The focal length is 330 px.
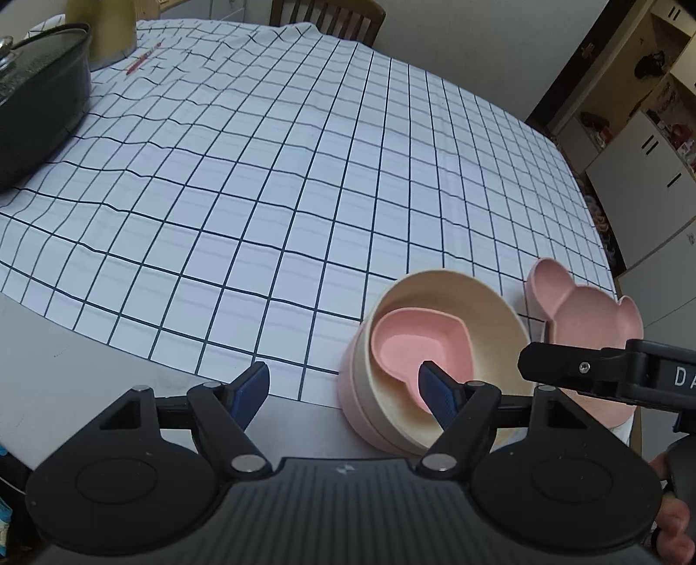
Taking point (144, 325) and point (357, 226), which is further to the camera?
point (357, 226)

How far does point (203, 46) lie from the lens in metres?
0.410

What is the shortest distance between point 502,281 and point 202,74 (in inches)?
19.58

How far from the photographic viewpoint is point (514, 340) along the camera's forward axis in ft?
0.612

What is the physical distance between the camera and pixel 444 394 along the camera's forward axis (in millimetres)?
112

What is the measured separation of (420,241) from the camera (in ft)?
1.062

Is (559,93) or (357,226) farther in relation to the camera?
(559,93)

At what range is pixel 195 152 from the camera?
11.96 inches

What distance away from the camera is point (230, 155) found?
31.3 centimetres

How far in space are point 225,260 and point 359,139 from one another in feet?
0.771

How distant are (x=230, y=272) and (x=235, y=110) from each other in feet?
0.776

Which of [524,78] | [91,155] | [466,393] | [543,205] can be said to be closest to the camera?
[466,393]

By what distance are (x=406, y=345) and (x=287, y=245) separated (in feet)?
0.461

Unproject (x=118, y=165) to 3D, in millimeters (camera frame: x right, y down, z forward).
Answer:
(-243, -134, 270)

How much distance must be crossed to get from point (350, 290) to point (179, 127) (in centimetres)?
28.0

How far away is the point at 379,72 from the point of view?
0.498 metres

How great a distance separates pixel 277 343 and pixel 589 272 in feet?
1.533

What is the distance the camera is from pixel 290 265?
27.3 cm

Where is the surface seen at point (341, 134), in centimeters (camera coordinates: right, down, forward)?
(-0.3, -19.3, 37.3)

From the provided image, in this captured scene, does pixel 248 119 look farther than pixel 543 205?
No

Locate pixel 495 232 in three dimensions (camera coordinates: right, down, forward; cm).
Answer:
(18.7, -7.1, 36.7)

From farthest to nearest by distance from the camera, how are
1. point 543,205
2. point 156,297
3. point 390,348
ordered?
point 543,205 → point 156,297 → point 390,348

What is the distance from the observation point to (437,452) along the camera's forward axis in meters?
0.061
